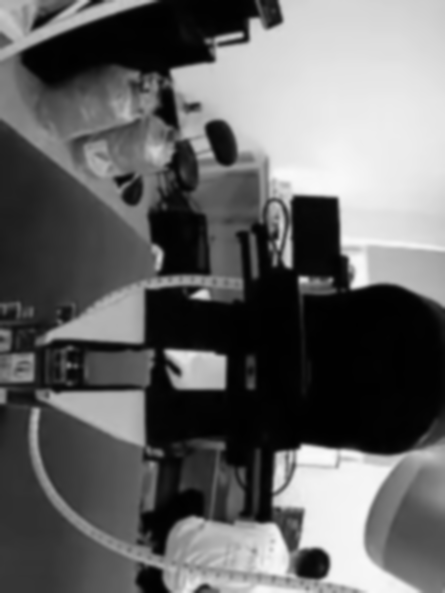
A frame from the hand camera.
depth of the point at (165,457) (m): 2.35
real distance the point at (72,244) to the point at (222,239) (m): 2.78
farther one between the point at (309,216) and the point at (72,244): point at (309,216)
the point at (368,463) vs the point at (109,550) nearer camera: point at (109,550)
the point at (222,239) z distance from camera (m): 3.24
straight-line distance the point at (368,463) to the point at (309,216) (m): 1.79
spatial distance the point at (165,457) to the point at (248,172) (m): 2.02
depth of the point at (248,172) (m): 2.93
